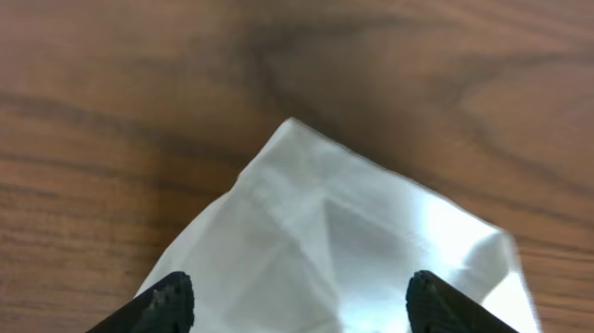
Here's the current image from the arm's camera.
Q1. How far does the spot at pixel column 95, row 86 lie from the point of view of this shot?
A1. 0.132 meters

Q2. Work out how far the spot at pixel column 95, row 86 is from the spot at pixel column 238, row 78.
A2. 0.053 meters

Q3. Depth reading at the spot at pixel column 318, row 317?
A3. 0.127 meters

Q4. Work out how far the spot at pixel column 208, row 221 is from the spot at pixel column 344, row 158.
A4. 0.057 meters

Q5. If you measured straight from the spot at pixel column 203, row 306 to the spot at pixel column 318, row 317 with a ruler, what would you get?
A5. 0.041 meters

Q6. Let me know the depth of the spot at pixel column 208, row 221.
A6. 0.128 meters

